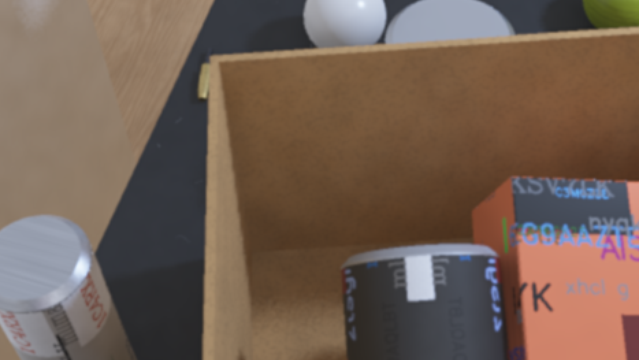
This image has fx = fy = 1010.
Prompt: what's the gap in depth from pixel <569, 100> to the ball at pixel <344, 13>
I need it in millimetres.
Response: 153

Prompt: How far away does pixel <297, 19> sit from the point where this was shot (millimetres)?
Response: 742

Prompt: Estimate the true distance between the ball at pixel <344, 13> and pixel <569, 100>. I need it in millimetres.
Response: 202

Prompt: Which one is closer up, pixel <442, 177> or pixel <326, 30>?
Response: pixel <442, 177>

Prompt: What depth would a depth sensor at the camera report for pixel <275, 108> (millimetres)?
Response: 513

